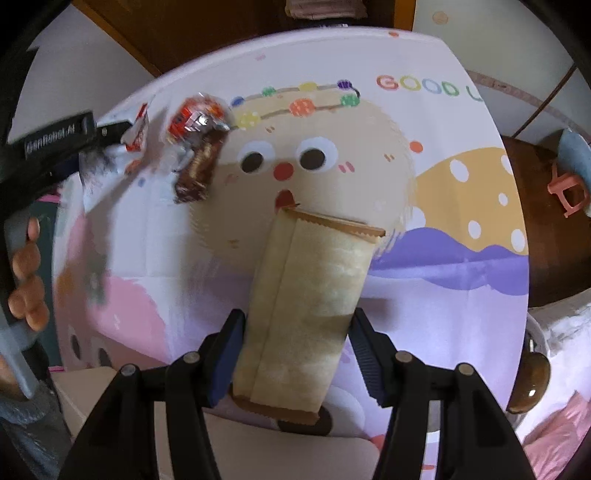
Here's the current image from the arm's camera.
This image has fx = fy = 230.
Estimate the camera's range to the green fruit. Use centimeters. No green fruit in view, so I can't say.
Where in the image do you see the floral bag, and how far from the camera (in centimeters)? I can't tell, because I don't see any floral bag.
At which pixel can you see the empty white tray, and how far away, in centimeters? No empty white tray in view, so I can't say.
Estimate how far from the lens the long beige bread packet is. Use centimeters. 11 cm
